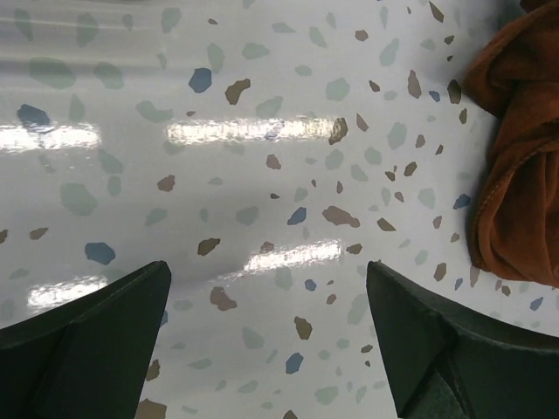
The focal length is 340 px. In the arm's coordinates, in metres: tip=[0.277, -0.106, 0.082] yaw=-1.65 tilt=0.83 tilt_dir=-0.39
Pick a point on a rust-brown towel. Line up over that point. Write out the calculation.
Rust-brown towel: at (513, 78)
Spot straight below the gripper: (233, 244)
Error right in the image ≈ 0.209 m
Error up in the image ≈ 0.122 m
Image right, in the arm's axes = (cos(yaw), sin(yaw)) = (cos(-1.65), sin(-1.65)) = (-0.079, -0.997)
Image up, in the arm's axes = (-sin(yaw), cos(yaw)) = (0.997, -0.079)
Move = error right × image right + error up × image up = 0.209 × (-0.079, -0.997) + 0.122 × (0.997, -0.079) = (0.105, -0.218) m
New position = tip + move = (0.277, -0.106) + (0.105, -0.218) = (0.382, -0.324) m
Length of the move = √(0.105² + (-0.218)²) = 0.242 m
Already lined up (within 0.02 m)? 0.242 ≥ 0.02, so no
